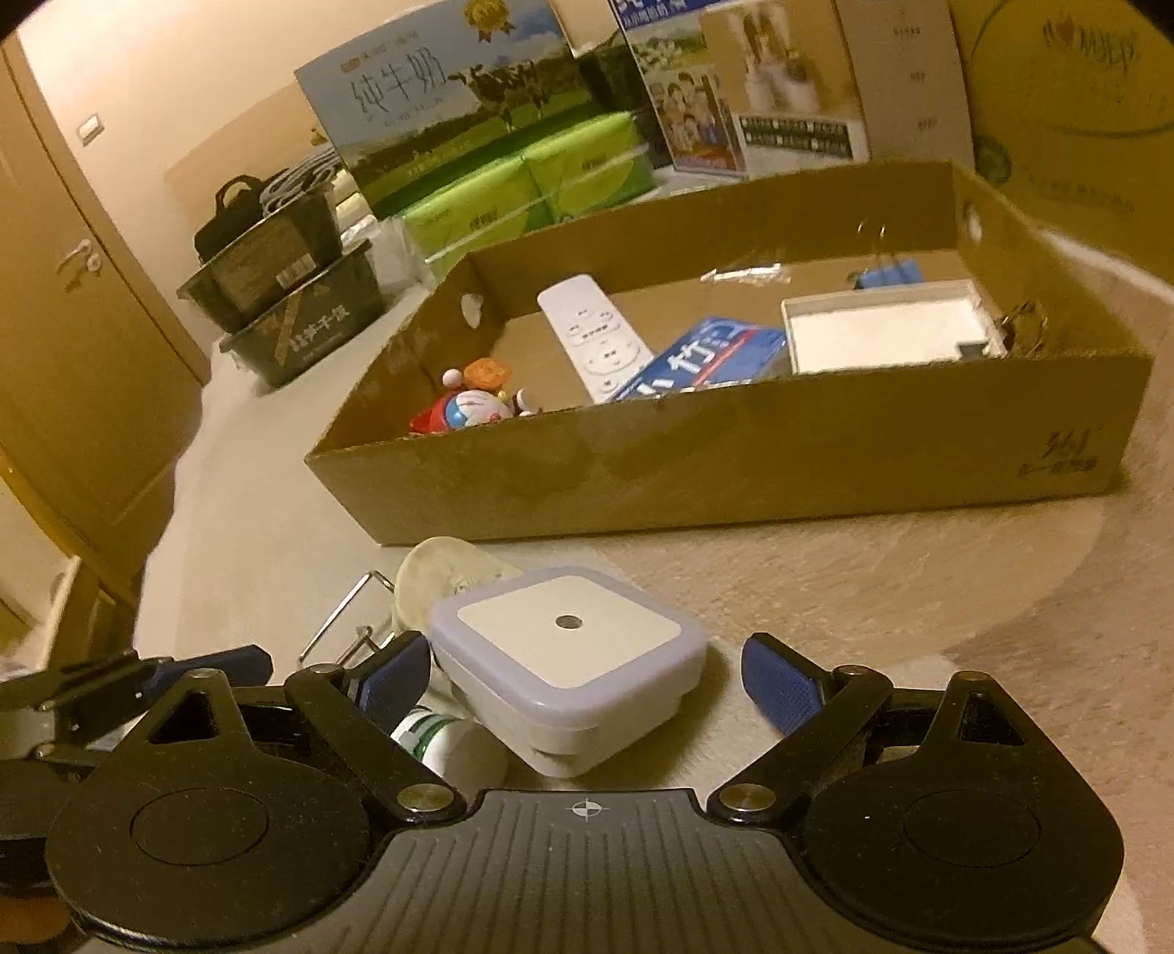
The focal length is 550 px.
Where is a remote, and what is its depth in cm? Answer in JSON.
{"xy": [605, 349], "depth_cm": 28.3}
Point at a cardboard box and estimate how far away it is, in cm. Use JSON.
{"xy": [1041, 425], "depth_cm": 12.7}
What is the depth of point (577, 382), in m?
0.30
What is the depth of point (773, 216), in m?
0.29
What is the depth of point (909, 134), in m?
0.24
